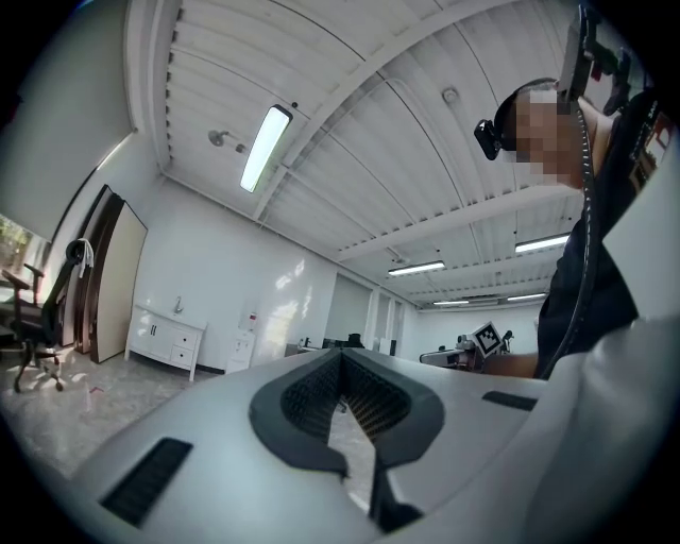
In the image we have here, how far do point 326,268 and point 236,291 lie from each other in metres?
2.00

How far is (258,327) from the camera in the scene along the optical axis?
2.57m

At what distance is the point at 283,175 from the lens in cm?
168.1

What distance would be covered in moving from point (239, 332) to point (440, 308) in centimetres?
572.8

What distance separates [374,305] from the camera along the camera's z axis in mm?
4710

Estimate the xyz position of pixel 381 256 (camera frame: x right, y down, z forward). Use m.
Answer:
(0.944, -0.295, 3.495)

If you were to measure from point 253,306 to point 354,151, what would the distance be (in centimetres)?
246.0

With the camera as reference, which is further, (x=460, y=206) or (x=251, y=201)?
(x=251, y=201)

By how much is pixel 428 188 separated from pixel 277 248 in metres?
2.75

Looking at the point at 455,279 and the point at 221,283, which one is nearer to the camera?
the point at 221,283

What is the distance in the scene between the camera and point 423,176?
154.8 centimetres

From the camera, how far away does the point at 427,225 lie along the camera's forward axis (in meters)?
2.12

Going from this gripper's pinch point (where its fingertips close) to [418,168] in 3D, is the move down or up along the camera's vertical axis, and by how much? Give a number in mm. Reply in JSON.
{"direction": "up", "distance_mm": 1162}

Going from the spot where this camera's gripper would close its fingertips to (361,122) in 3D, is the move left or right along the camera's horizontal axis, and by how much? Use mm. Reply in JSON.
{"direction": "right", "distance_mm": 196}

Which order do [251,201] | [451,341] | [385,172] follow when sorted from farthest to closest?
[451,341], [251,201], [385,172]

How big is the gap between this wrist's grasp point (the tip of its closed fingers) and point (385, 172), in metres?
1.98

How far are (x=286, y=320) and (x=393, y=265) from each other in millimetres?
2701

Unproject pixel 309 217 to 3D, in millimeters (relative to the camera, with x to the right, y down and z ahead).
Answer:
(-523, -919, 2693)

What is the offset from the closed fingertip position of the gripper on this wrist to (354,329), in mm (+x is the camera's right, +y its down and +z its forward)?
(390, 1586, 4068)

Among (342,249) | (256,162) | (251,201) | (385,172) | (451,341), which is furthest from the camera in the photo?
(451,341)

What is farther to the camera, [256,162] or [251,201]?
[251,201]

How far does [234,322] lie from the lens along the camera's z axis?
2322 millimetres

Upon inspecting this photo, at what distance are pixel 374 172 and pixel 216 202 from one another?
274.0cm

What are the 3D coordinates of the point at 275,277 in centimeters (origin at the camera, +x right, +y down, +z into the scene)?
(-122.5, 15.6, 293.9)

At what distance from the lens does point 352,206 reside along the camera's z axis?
227.1 cm

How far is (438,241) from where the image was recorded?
256.0 cm

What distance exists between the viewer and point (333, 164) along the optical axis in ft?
5.43
